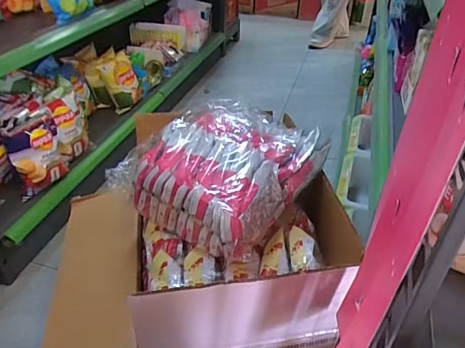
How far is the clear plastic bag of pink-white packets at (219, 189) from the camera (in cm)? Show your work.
Opposite edges: (269, 114), (170, 231)
Real span ≈ 26.8 cm
Span in pixels = √((269 - 170)² + (231 - 114)²) = 153 px
Focal length ≈ 390 px
Distance = focal length × real span / span in pixels = 390 × 26.8 / 153 = 68.3 cm
